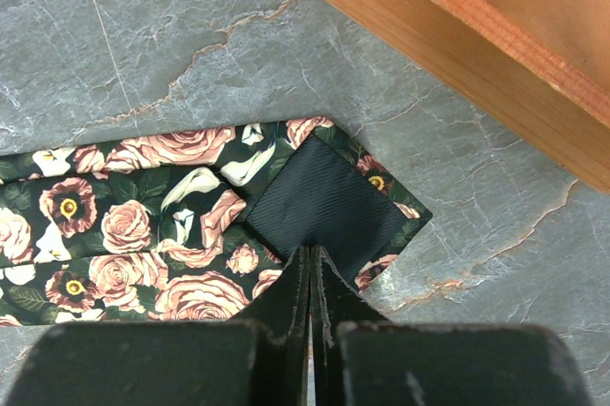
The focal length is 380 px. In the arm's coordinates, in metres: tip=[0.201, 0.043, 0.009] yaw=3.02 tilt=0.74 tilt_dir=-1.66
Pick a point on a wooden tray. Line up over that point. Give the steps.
Wooden tray: at (572, 48)
Spot straight below the gripper: (311, 251)
Gap right in the image ≈ 0.094 m
Gap up in the image ≈ 0.076 m
Image right, in the arm's axes = (cos(yaw), sin(yaw)) = (cos(3.02), sin(3.02)) = (-0.993, 0.121)
Image up, in the arm's axes = (-sin(yaw), cos(yaw)) = (-0.121, -0.993)
Move = gap right × image right + gap up × image up = 0.094 × (-0.993, 0.121) + 0.076 × (-0.121, -0.993) = (-0.103, -0.064) m
Goal = tip + move = (0.201, 0.043) + (-0.103, -0.064) = (0.098, -0.021) m
Length of the move = √((-0.103)² + (-0.064)²) = 0.121 m
Lined up already (within 0.02 m)? 0.121 ≥ 0.02, so no
